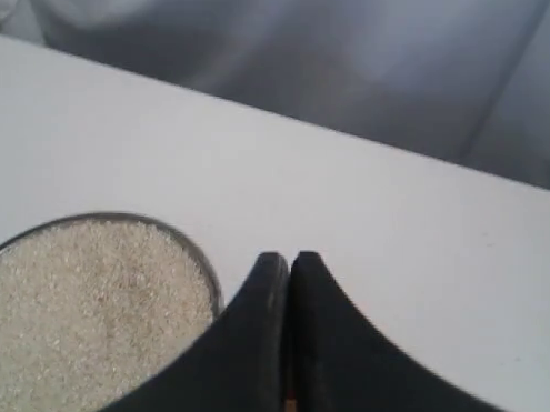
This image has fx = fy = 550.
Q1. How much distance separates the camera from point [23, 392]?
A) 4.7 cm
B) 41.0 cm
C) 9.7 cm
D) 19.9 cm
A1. B) 41.0 cm

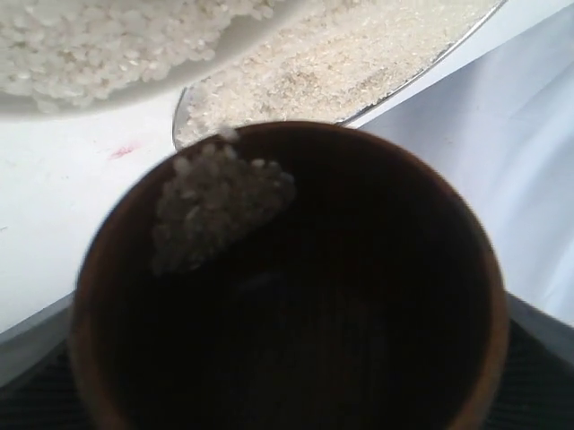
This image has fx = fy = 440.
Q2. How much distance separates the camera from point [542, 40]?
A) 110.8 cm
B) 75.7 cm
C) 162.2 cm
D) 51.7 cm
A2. B) 75.7 cm

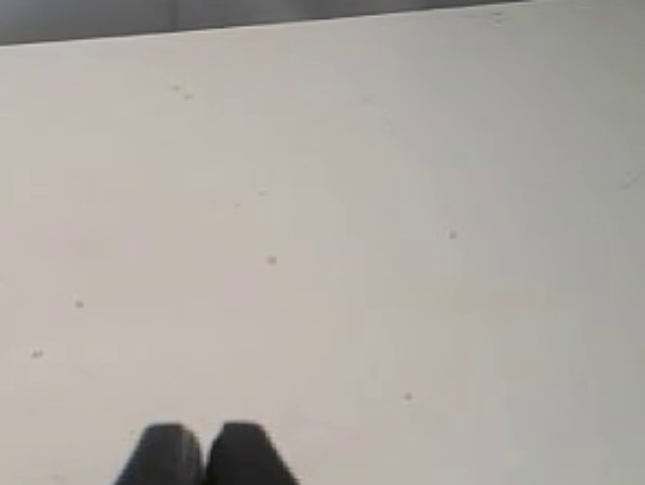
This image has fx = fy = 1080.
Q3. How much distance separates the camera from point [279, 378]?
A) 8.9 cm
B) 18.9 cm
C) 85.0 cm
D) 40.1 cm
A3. D) 40.1 cm

